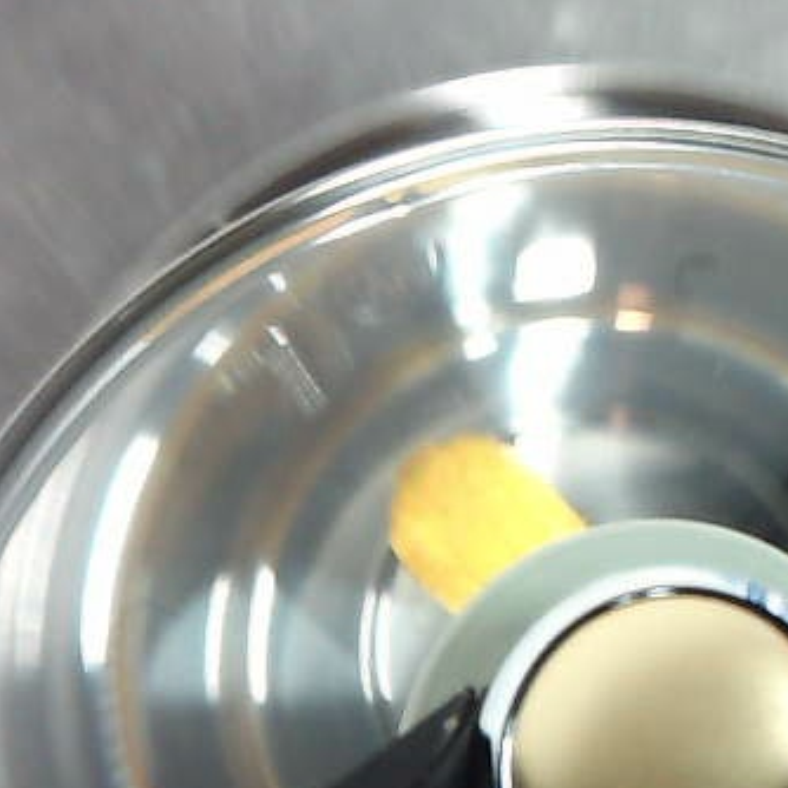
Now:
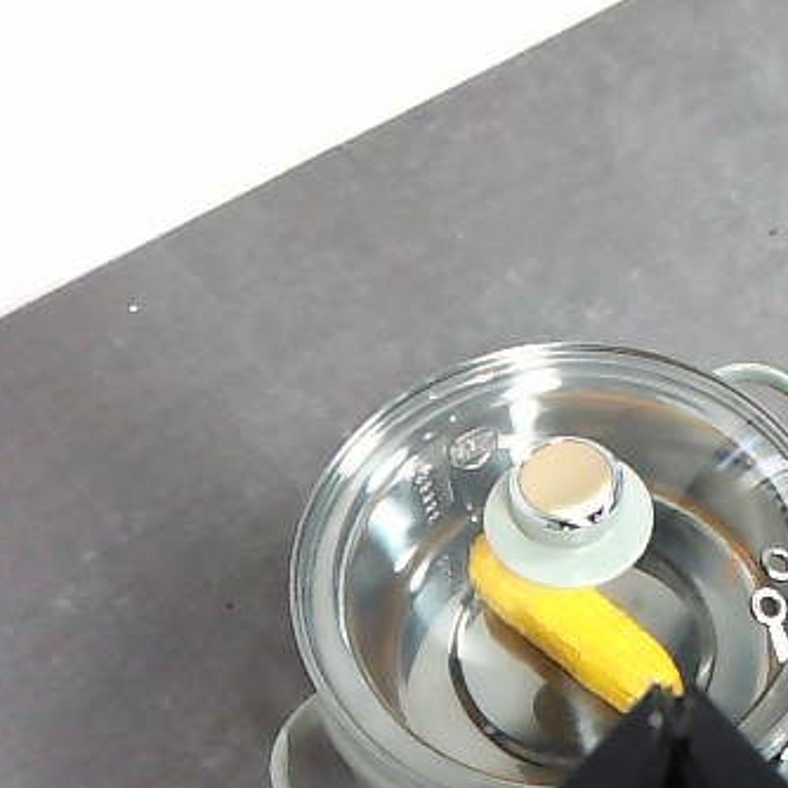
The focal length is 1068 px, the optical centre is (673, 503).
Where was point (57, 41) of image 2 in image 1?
out of view
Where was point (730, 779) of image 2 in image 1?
on the gripper
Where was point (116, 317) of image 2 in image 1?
out of view
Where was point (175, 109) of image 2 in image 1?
out of view
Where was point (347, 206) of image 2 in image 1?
out of view
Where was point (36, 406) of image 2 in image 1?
out of view
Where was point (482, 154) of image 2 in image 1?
out of view
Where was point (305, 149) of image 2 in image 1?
out of view
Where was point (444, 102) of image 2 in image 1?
out of view
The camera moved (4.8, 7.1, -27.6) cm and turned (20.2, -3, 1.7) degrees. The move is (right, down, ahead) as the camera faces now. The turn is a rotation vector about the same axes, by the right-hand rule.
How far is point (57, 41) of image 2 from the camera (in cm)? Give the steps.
In image 1: out of view, so can't triangulate
Depth by eye ≈ 63.0 cm
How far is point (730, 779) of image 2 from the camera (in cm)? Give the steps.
In image 1: it moves with the camera, so can't triangulate
Depth by eye ≈ 10.1 cm
